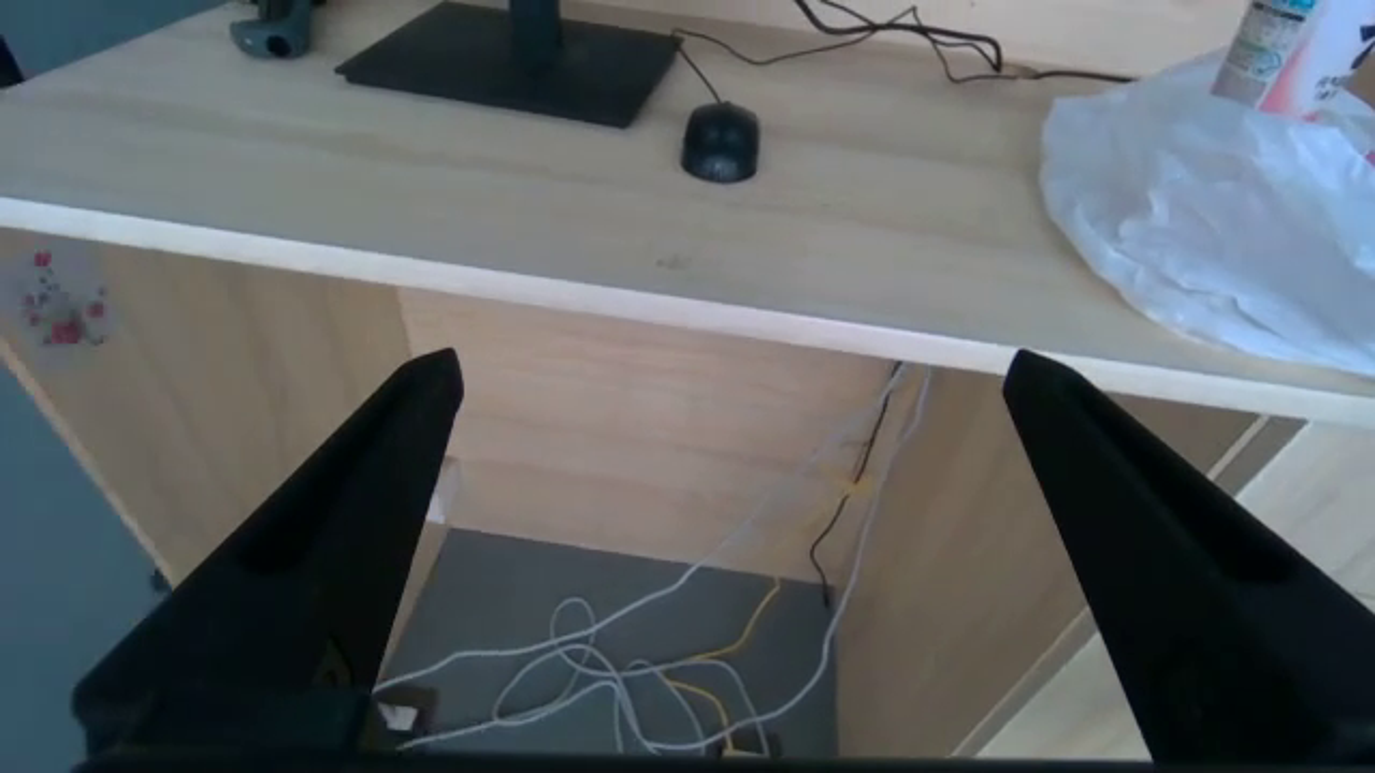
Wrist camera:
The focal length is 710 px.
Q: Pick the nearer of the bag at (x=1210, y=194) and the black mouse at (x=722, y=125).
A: Weighing the bag at (x=1210, y=194) against the black mouse at (x=722, y=125) for camera distance, the nearer is the bag.
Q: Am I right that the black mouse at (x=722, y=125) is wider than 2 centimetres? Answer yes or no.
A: Yes
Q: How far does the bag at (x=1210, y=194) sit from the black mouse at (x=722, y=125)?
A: distance from the black mouse at (x=722, y=125) to the bag at (x=1210, y=194) is roughly 10.6 inches
